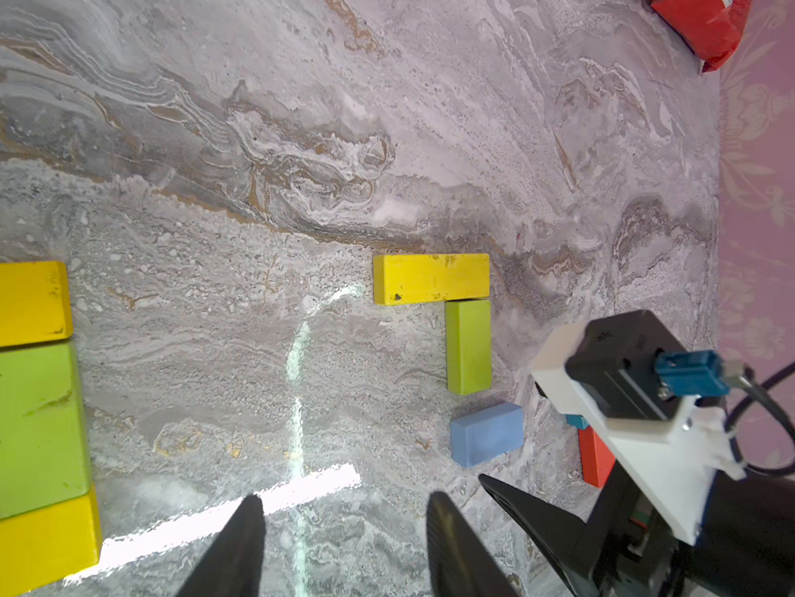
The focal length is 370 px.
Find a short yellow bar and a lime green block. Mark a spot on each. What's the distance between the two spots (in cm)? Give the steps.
Short yellow bar: pixel (411, 279), depth ≈ 23.2 cm
Lime green block: pixel (29, 390), depth ≈ 14.5 cm
Difference in the image plane ≈ 17.1 cm
Depth difference = 23.2 − 14.5 = 8.7 cm
Straight-line distance = √(difference in the image plane² + depth difference²) = √(17.1² + 8.7²) = 19.2 cm
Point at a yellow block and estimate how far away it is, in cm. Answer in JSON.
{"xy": [11, 307], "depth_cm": 14.2}
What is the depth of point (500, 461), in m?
0.297
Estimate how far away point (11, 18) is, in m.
0.150
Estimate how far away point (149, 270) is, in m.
0.177
